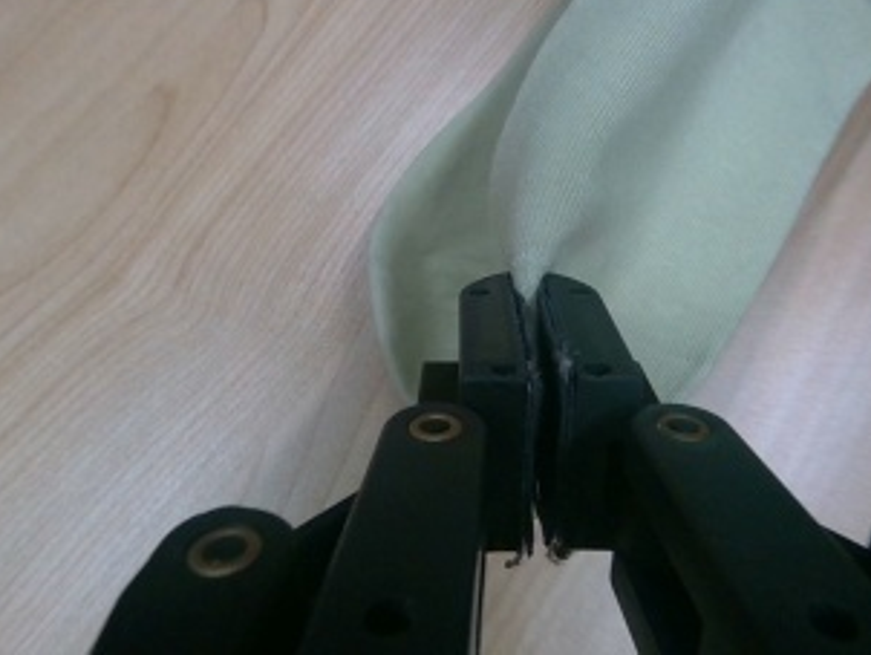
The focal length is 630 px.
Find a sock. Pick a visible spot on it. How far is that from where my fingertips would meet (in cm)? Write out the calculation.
Where the fingertips would meet: pixel (517, 350), depth ≈ 11.4 cm
Sock: pixel (687, 137), depth ≈ 16.3 cm
Ahead = object depth - fingertip depth = 16.3 - 11.4 = 4.9 cm
Right of the fingertips ≈ 4.9 cm
Down from the fingertips ≈ -5.2 cm
Total distance = sqrt(ahead^2 + right^2 + down^2) = sqrt(4.9^2 + 4.9^2 + (-5.2)^2) = 8.7 cm
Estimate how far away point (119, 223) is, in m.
0.18
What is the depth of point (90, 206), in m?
0.18
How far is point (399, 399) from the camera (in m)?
0.16
